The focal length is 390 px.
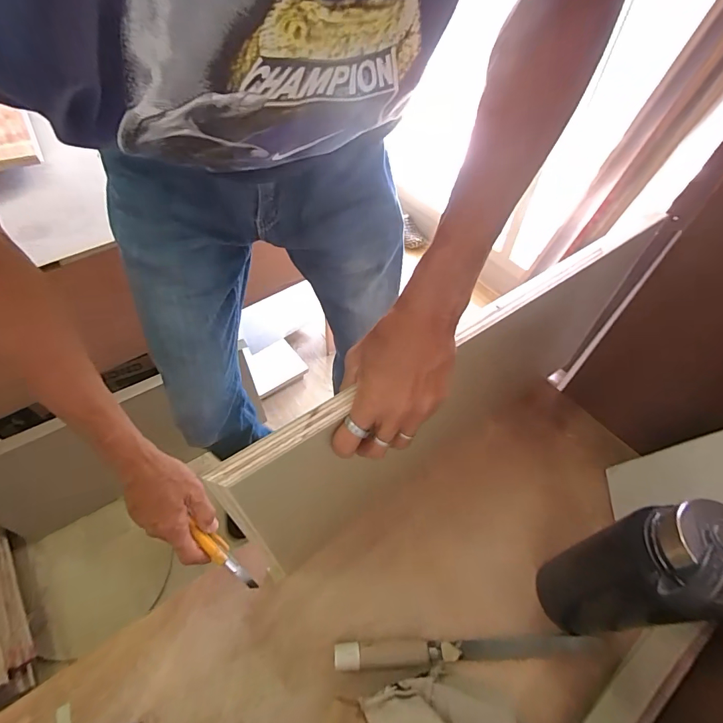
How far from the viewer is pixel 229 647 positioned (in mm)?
460

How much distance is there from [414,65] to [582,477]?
2.008ft

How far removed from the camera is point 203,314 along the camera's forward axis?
1.672 feet

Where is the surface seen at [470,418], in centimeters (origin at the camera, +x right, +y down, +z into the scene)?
(19.1, 10.1, 68.7)

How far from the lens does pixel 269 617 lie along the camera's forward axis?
47.9 centimetres

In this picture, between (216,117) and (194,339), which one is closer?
(216,117)

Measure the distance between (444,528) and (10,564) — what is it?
0.947m

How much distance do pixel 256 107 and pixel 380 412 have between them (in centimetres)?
21.4

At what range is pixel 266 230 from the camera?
495 mm

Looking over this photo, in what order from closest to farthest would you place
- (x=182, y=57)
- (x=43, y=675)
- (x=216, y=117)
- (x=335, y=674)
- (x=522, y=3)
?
(x=182, y=57) → (x=216, y=117) → (x=522, y=3) → (x=335, y=674) → (x=43, y=675)

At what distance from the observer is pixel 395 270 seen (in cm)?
61.9

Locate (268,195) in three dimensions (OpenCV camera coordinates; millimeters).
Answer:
(-105, -189, 446)

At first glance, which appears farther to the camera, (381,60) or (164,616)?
(164,616)

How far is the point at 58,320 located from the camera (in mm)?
356

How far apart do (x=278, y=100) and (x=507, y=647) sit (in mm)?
604

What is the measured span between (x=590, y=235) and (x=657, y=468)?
60.2 centimetres

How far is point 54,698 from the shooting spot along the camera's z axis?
42.9 cm

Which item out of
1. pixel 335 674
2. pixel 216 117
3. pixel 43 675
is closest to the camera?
pixel 216 117

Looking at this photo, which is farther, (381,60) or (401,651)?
(401,651)

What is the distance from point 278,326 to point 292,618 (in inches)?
38.46

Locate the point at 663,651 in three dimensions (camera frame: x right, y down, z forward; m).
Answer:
(0.370, 0.355, 0.480)

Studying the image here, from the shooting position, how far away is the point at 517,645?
0.481 m

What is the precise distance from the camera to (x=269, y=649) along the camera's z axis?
45.8 centimetres
